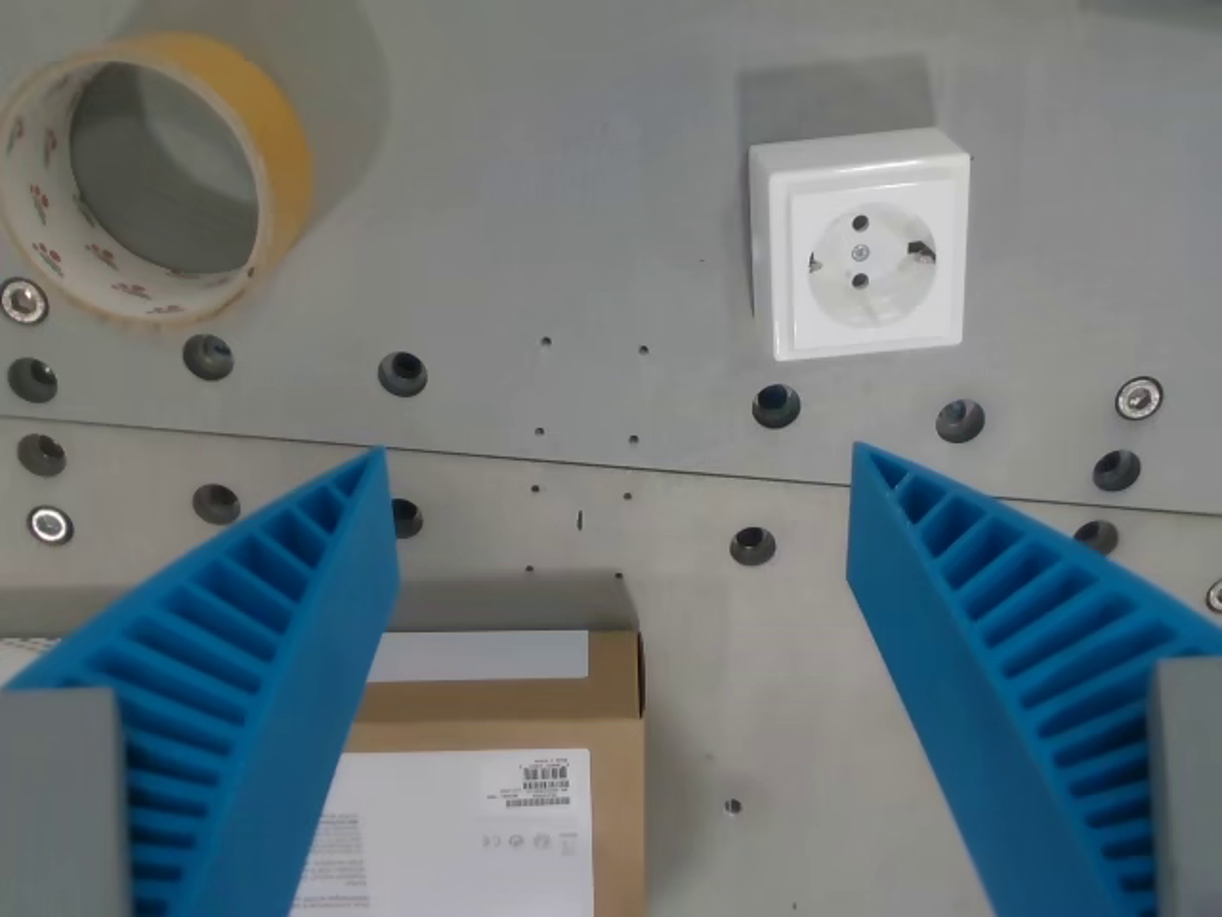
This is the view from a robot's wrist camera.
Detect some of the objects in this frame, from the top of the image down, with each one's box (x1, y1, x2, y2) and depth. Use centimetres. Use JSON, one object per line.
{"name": "yellow tape roll", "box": [0, 32, 313, 325], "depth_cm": 37.0}
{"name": "white power socket", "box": [748, 128, 970, 361], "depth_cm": 37.6}
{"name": "cardboard box", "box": [348, 632, 645, 917], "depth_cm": 43.6}

